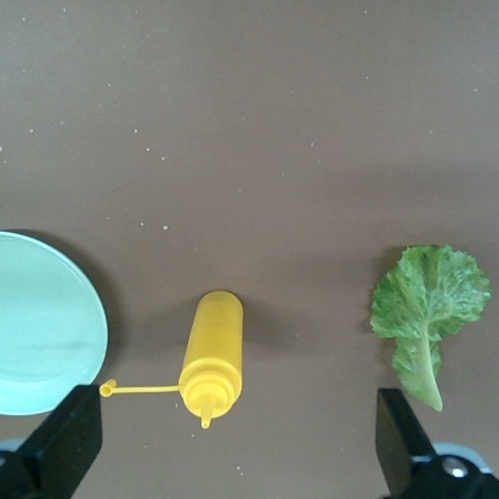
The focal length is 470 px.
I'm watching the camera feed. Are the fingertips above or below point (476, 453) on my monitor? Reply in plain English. In the image, the fingertips are above point (476, 453).
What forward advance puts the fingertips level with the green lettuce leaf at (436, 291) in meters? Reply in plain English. Approximately 0.299 metres.
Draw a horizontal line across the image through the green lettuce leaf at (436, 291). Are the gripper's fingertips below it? Yes.
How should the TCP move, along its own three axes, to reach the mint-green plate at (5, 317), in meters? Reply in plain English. In the gripper's own frame, the offset from the fingertips to the mint-green plate at (5, 317) is 0.260 metres left, 0.067 metres down and 0.308 metres forward.
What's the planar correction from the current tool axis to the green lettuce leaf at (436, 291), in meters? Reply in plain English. Move the gripper 0.175 metres right and 0.039 metres down.
